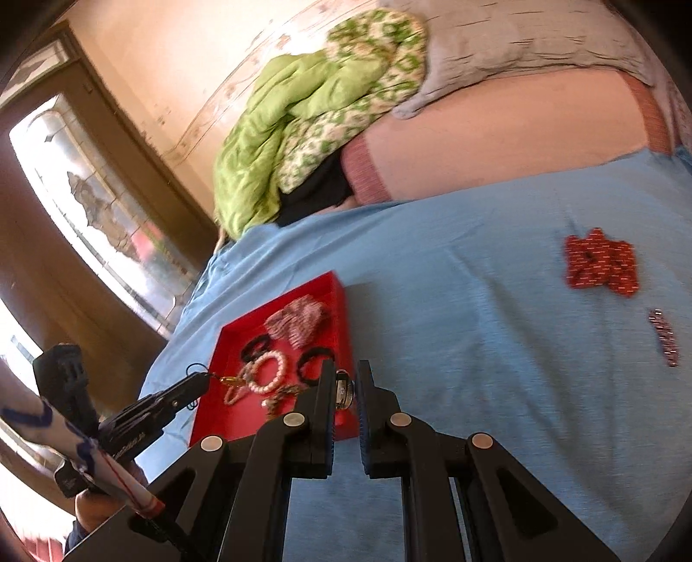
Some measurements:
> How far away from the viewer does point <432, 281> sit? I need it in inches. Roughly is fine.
12
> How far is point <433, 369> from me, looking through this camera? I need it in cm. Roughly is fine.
24
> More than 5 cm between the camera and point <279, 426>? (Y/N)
Y.
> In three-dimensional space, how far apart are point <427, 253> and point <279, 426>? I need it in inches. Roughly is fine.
13
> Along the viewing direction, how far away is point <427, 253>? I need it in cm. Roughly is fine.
36
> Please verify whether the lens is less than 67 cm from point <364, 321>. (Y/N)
Y.
